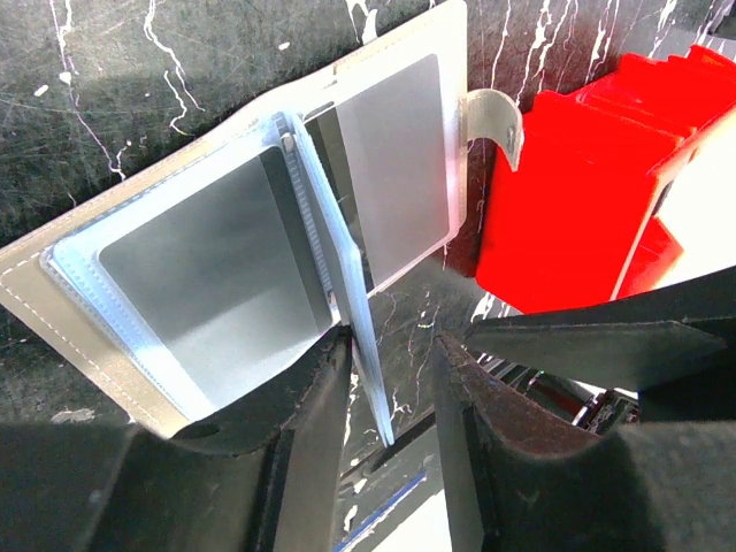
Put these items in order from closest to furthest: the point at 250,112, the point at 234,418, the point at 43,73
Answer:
the point at 234,418, the point at 43,73, the point at 250,112

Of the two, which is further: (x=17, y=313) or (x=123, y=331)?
(x=123, y=331)

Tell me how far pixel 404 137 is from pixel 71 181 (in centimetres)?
10.5

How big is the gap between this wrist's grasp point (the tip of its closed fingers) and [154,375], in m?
0.074

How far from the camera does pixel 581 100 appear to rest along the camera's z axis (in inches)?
9.52

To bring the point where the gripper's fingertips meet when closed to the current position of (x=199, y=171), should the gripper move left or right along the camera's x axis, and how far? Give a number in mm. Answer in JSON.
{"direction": "left", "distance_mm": 51}

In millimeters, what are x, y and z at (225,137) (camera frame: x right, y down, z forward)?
(-38, -37, 135)

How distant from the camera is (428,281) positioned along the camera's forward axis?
0.847 ft

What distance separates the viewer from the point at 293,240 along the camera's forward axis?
170 mm

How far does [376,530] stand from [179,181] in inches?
14.05

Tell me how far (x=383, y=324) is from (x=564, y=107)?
133 mm

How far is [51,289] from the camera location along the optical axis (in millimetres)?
123

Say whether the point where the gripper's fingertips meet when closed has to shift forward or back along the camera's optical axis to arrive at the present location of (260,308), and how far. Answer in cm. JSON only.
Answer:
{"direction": "forward", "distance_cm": 2.6}

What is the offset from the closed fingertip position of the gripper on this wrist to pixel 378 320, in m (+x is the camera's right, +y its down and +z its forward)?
(-0.001, 0.002, 0.092)

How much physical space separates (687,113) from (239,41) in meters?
0.207

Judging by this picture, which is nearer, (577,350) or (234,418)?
(234,418)

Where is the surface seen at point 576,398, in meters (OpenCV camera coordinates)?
(0.194, 0.113, 0.447)

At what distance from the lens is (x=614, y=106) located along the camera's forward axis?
0.224m

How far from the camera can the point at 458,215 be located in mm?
233

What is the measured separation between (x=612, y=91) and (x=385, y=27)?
0.169m

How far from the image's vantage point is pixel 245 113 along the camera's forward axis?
136 mm

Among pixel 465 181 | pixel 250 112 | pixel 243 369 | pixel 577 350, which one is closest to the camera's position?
pixel 250 112

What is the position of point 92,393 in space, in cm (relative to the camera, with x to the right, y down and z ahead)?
(-8.0, 3.5, 14.9)

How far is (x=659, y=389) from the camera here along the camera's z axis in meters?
0.176

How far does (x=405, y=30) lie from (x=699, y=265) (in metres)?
0.584

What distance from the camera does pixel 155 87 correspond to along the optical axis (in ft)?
0.391

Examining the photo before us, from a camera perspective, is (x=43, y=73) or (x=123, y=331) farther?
(x=123, y=331)
